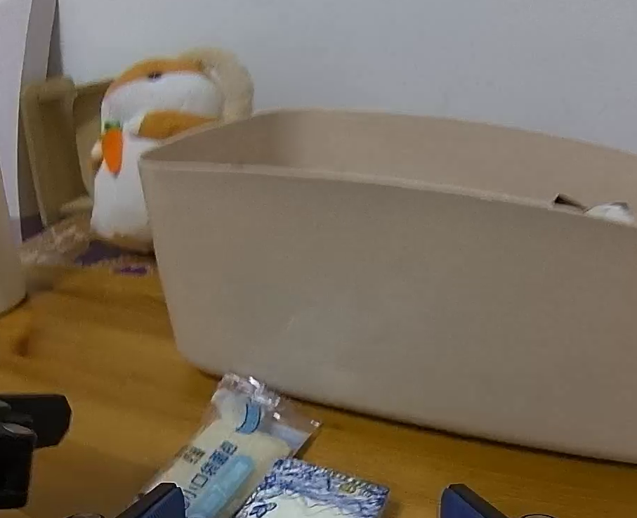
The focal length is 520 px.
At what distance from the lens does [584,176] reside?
13.22 inches

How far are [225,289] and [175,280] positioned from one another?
3.0 cm

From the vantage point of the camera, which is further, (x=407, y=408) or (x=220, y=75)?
(x=220, y=75)

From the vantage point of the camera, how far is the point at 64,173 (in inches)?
23.01

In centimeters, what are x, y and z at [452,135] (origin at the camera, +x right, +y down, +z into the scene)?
(9.4, -9.1, 36.3)

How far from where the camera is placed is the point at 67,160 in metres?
0.585

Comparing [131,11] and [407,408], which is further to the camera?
[131,11]

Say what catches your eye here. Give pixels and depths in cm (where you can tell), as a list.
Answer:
- clear snack wrapper [224, 462]
- worktop [97, 363]: 29.3 cm

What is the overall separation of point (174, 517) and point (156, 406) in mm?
153

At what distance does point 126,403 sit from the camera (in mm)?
257

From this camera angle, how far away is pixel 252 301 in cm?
23.0

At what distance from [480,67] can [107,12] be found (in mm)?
420

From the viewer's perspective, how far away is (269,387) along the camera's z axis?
0.253 meters

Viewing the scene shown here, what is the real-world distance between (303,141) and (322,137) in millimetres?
14

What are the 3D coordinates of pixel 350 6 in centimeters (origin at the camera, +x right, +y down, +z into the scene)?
(3.0, -24.7, 46.9)

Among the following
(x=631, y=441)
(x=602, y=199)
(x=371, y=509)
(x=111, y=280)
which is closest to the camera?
(x=371, y=509)

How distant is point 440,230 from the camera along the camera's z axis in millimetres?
181

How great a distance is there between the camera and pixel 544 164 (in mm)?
346
